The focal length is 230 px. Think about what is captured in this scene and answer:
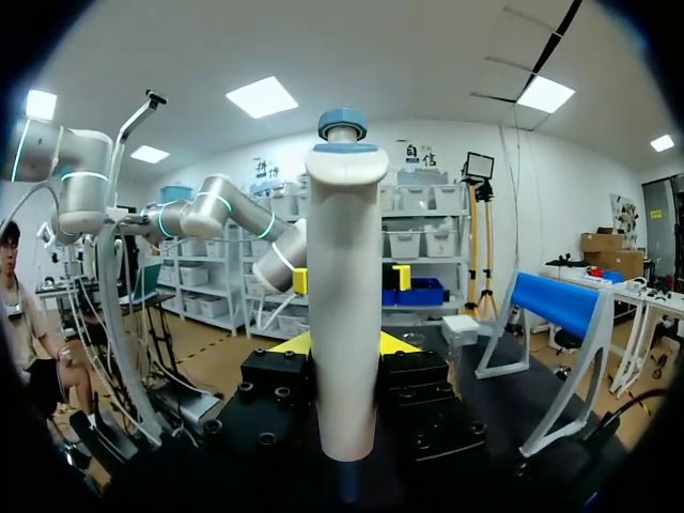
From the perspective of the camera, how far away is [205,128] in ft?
7.331

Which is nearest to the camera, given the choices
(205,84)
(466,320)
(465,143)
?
(466,320)

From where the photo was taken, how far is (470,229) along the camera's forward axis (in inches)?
67.36

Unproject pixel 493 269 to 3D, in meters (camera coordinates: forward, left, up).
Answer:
(2.214, -1.701, -0.240)

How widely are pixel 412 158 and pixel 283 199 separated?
60.03 inches

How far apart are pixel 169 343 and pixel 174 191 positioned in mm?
2452

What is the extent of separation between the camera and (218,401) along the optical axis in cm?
80.8

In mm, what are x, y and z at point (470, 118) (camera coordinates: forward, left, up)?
(2145, -1544, 1629)

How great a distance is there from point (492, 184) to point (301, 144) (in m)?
2.453

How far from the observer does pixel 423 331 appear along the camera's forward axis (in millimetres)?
779

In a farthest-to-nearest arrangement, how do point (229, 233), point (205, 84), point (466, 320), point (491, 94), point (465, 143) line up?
point (229, 233) > point (465, 143) > point (491, 94) > point (205, 84) > point (466, 320)

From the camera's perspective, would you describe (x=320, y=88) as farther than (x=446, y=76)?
Yes

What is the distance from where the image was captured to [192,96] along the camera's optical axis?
1.511 metres

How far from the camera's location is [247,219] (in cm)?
64.4

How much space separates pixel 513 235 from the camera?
84.31 inches

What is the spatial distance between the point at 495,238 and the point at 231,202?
102.95 inches

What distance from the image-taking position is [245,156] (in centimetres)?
292.0

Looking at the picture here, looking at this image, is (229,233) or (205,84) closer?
(205,84)

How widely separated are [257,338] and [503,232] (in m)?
3.155

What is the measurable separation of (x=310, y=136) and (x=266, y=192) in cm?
94.8

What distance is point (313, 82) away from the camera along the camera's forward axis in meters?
1.734

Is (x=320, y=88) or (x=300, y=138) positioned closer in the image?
(x=320, y=88)

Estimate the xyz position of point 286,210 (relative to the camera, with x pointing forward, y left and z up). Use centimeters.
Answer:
(221.0, 60.3, 39.7)
